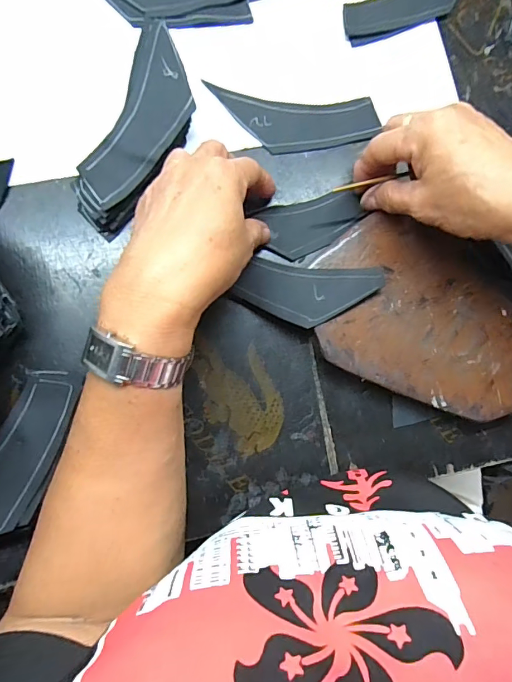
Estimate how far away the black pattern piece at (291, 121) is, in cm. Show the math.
Opposite edges: (202, 81), (381, 128)
True size ~ 14.7 cm
Apparent size = sqrt((381 - 202)**2 + (128 - 81)**2) = 185 px
Focal length ~ 430 px
Depth = focal length * true size / apparent size = 430 * 14.7 / 185 = 34.2 cm
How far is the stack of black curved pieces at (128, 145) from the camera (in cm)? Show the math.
Opposite edges: (177, 50), (94, 229)
True size ~ 14.1 cm
Apparent size = sqrt((177 - 94)**2 + (229 - 50)**2) = 197 px
Depth = focal length * true size / apparent size = 430 * 14.1 / 197 = 30.8 cm
